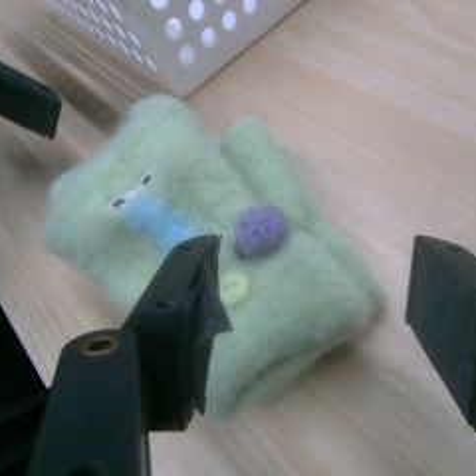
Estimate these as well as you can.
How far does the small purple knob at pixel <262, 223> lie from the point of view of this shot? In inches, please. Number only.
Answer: 5.6
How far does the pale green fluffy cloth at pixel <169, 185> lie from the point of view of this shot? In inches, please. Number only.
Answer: 5.7
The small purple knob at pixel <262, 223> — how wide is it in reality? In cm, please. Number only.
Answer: 1.7
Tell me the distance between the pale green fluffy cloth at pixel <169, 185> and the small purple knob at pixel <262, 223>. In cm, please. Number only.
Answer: 3.4
